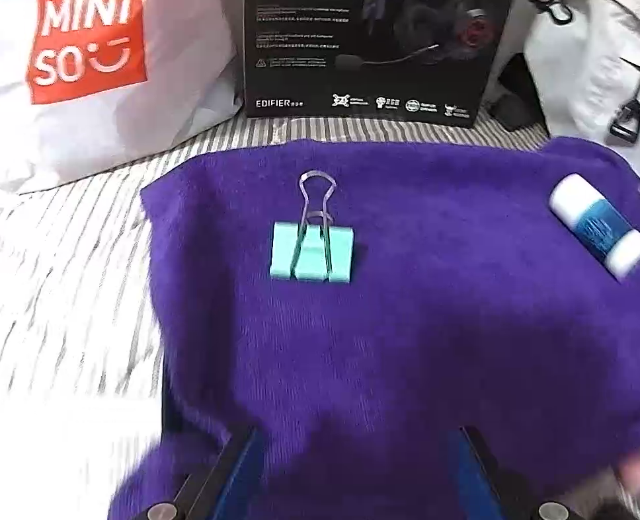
camera-nearest of the point at [581, 288] and the point at [285, 336] = point at [285, 336]
farther target (the point at [282, 402], the point at [350, 205]) = point at [350, 205]
direct distance the point at [285, 336]–the point at [350, 205] (inches) = 3.9
farther from lens, the point at [82, 411] or the point at [175, 139] = point at [175, 139]
real distance the point at [82, 411] to the point at [282, 402] (inches) = 3.9
the point at [637, 195] depth (inches) = 9.7
